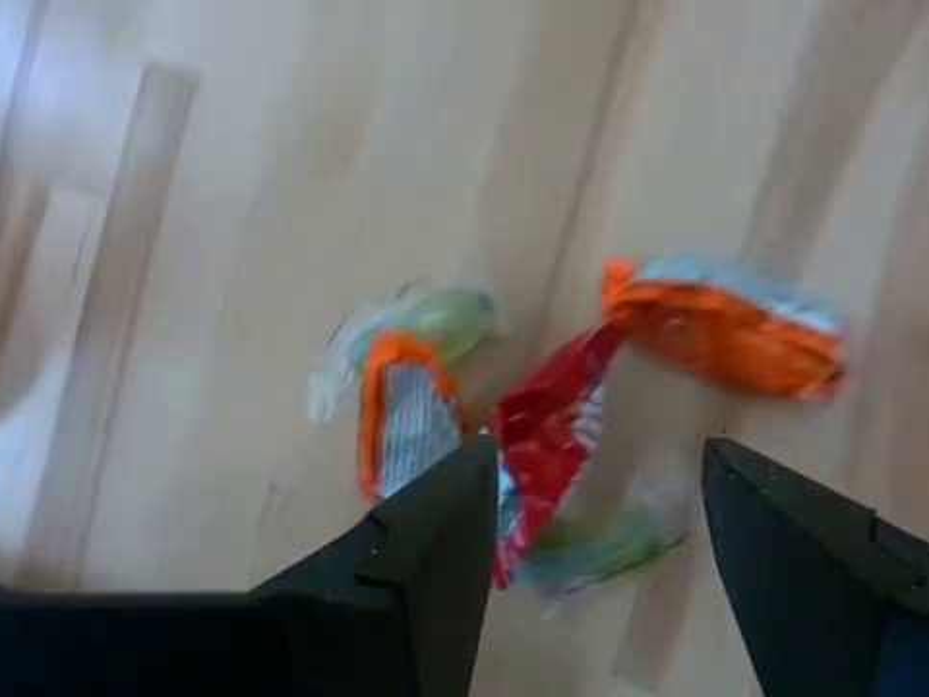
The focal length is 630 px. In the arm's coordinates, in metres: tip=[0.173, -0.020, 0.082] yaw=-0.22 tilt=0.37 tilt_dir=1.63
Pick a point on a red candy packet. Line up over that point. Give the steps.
Red candy packet: at (546, 417)
Where the gripper would land: (609, 416)
Gap right in the picture: about -0.016 m
Gap up in the picture: about 0.003 m
Picture right, in the arm's axes = (cos(yaw), sin(yaw)) = (cos(-0.22), sin(-0.22)) = (0.976, -0.218)
Picture up, in the arm's axes = (-sin(yaw), cos(yaw)) = (0.218, 0.976)
Move = gap right * picture right + gap up * picture up = -0.016 * (0.976, -0.218) + 0.003 * (0.218, 0.976) = (-0.015, 0.006) m
New position = tip + move = (0.173, -0.020) + (-0.015, 0.006) = (0.158, -0.014) m
Distance to move = sqrt((-0.015)^2 + 0.006^2) = 0.016 m
Lined up already (within 0.02 m)? 0.016 < 0.02, so yes
